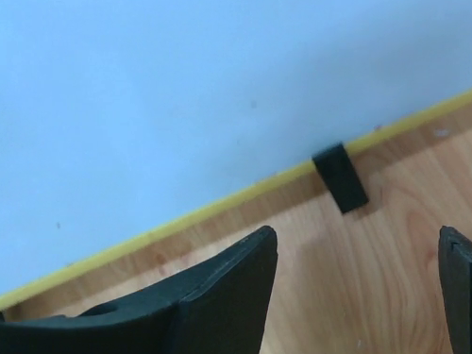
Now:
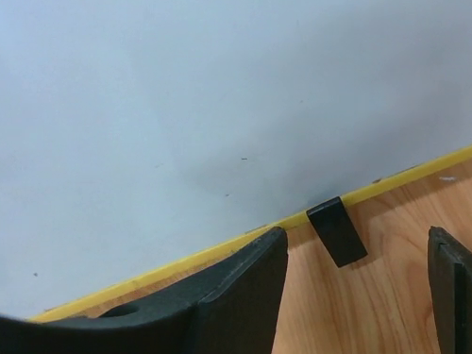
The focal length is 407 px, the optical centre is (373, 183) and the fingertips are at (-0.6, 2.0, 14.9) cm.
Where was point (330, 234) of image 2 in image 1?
[334, 181]
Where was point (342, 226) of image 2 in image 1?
[345, 174]
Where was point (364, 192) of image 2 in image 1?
[365, 140]
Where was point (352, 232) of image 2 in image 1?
[354, 179]
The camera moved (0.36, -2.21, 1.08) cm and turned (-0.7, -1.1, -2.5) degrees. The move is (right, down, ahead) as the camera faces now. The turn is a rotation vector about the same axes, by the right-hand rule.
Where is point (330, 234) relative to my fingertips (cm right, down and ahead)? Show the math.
In image 1: (334, 181)
Lens distortion: small
Corrected for the turn = (334, 181) rotated by (0.7, 1.1, 2.5) degrees = (342, 175)
Disparity in y = 175 − 234 = -59 px
Pixels from centre = 175 − 183 = -8 px
Depth = (focal length × move down − pixels from centre × move ahead) ÷ disparity = (407 × (-2.21) − (-8) × 1.08) ÷ (-59) = (-899.47 − (-8.64)) ÷ (-59) = -890.83 ÷ (-59) = 15.1 cm
Right of the camera = (x − centre x) × depth ÷ focal length = (330 − 373) × 15.1 ÷ 407 = -1.6 cm
Down from the camera = (y − centre y) × depth ÷ focal length = (234 − 183) × 15.1 ÷ 407 = 1.9 cm
Offset = (right, down, depth) − fingertips = (-1.6, 1.9, 15.1) − (-0.6, 2.0, 14.9) = (-1.0, -0.1, 0.2) cm
Between the fingers? yes
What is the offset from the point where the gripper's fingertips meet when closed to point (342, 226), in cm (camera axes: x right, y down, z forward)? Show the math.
In image 1: (345, 174)
Lens distortion: small
Corrected for the turn = (345, 174) rotated by (0.7, 1.1, 2.5) degrees = (353, 168)
Disparity in y = 168 − 226 = -58 px
Pixels from centre = 168 − 183 = -15 px
Depth = (focal length × move down − pixels from centre × move ahead) ÷ disparity = (407 × (-2.21) − (-15) × 1.08) ÷ (-58) = (-899.47 − (-16.2)) ÷ (-58) = -883.27 ÷ (-58) = 15.2 cm
Right of the camera = (x − centre x) × depth ÷ focal length = (342 − 373) × 15.2 ÷ 407 = -1.2 cm
Down from the camera = (y − centre y) × depth ÷ focal length = (226 − 183) × 15.2 ÷ 407 = 1.6 cm
Offset = (right, down, depth) − fingertips = (-1.2, 1.6, 15.2) − (-0.6, 2.0, 14.9) = (-0.6, -0.4, 0.3) cm
Between the fingers? yes
